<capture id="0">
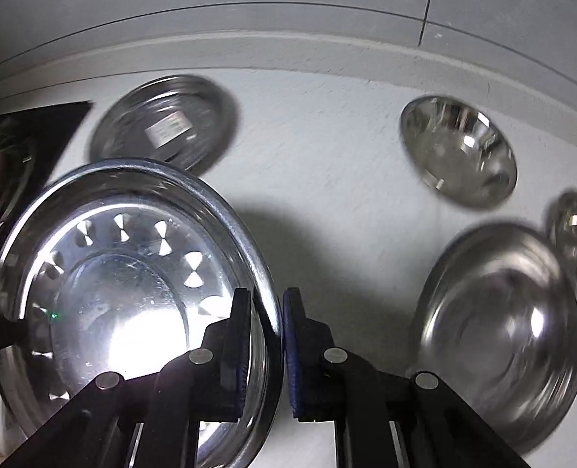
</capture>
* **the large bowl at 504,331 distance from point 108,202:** 11.5in
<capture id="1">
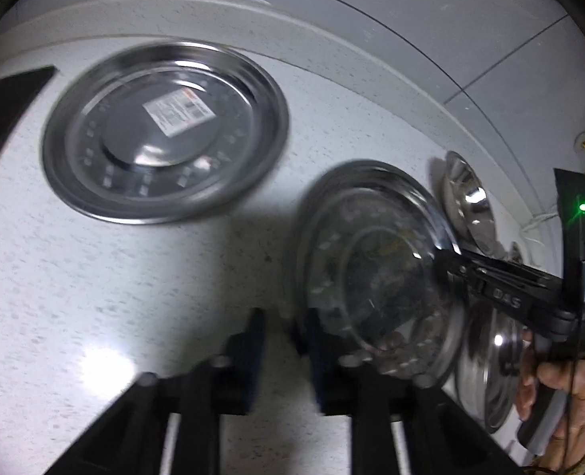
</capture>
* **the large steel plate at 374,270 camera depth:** 6.4in
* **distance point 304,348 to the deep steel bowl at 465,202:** 10.1in
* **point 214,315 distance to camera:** 4.5in
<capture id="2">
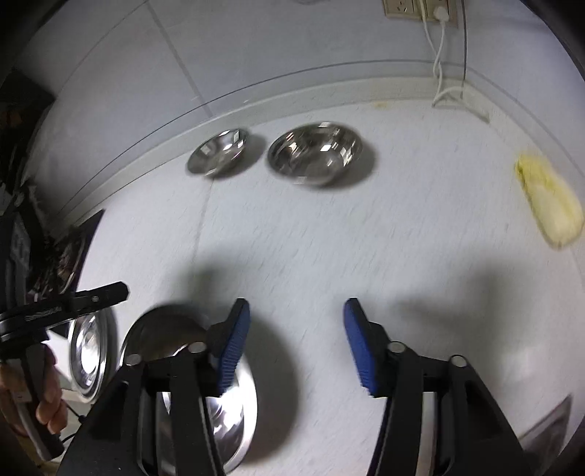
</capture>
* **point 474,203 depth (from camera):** 7.9in
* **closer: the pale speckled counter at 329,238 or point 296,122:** the pale speckled counter at 329,238
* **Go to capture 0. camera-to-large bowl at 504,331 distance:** 7.4in
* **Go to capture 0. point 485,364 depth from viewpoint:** 7.1in
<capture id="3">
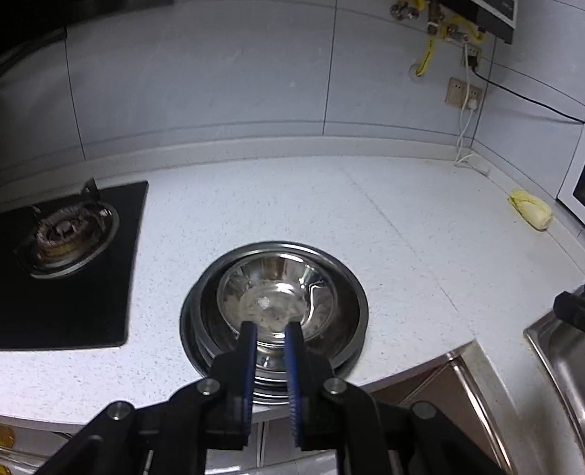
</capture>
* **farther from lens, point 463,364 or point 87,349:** point 463,364
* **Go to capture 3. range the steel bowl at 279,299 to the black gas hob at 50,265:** 13.9in
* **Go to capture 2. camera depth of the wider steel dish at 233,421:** 6.5in
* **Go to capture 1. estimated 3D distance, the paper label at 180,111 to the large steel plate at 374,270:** 6.8in
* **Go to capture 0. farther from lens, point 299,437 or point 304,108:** point 304,108
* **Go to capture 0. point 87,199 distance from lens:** 5.5in
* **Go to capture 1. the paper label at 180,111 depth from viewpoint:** 5.5in
